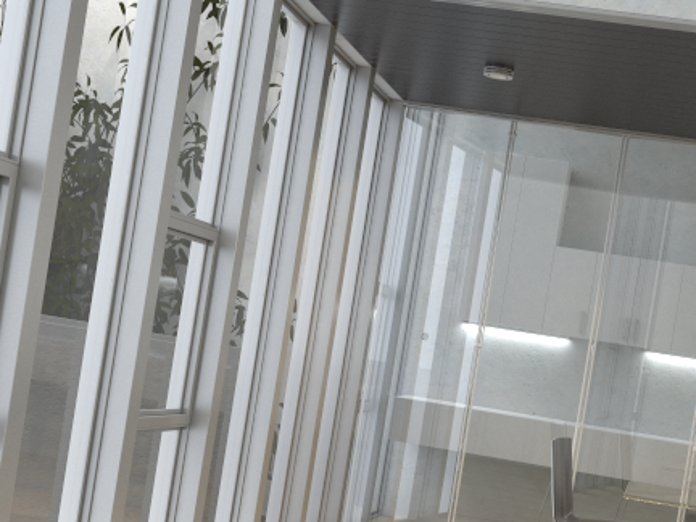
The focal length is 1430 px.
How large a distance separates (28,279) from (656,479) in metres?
4.96

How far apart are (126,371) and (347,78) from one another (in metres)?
3.15

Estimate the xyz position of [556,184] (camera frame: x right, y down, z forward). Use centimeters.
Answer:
(123, -45, 845)

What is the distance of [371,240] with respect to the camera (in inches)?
341

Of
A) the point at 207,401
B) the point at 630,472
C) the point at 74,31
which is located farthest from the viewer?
the point at 630,472

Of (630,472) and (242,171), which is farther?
(630,472)

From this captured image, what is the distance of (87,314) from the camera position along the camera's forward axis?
193 inches

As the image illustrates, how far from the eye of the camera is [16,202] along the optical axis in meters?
4.20

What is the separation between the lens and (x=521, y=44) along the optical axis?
6.56 meters

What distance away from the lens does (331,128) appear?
7605 mm

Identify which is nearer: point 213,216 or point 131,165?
point 131,165

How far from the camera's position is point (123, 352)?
5.07 m

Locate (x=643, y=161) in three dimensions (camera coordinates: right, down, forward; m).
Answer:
(1.74, -0.58, 8.36)

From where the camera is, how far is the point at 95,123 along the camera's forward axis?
476 centimetres

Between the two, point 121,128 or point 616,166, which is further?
point 616,166

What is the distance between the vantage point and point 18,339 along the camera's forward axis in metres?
4.17

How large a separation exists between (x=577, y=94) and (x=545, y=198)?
1.08 m

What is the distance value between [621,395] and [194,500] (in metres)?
3.25

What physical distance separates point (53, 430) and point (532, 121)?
14.7 feet

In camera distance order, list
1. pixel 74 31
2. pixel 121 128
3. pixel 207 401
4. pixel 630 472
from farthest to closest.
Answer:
pixel 630 472 > pixel 207 401 > pixel 121 128 > pixel 74 31

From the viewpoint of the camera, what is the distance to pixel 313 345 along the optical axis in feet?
25.4

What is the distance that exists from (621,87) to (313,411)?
2353 mm

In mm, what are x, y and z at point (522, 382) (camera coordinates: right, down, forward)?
(1034, 718, 8390)
